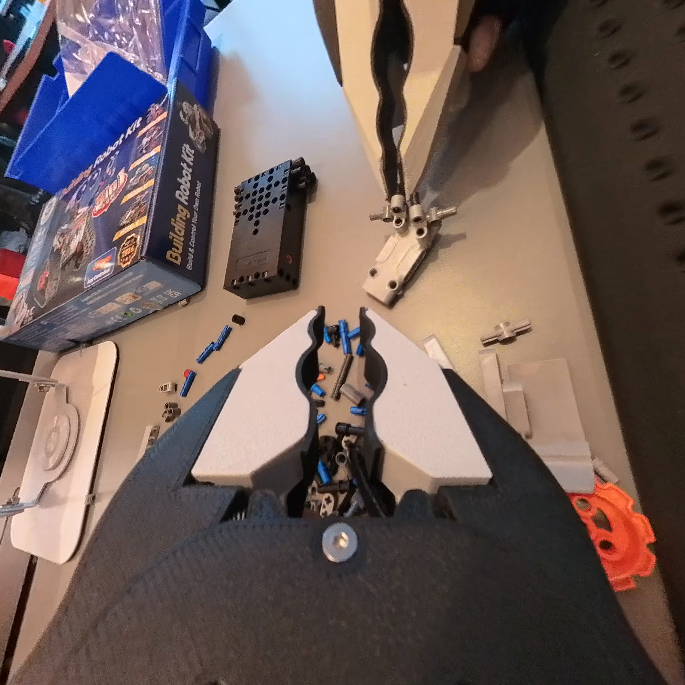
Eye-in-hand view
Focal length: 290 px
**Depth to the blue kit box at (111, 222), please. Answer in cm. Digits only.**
28.1

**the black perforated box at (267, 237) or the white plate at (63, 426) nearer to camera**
black perforated box

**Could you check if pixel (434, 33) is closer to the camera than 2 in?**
no

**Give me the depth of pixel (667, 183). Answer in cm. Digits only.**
11.7

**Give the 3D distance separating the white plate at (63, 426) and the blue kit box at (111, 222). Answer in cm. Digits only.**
23.8

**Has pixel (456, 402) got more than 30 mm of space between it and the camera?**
yes

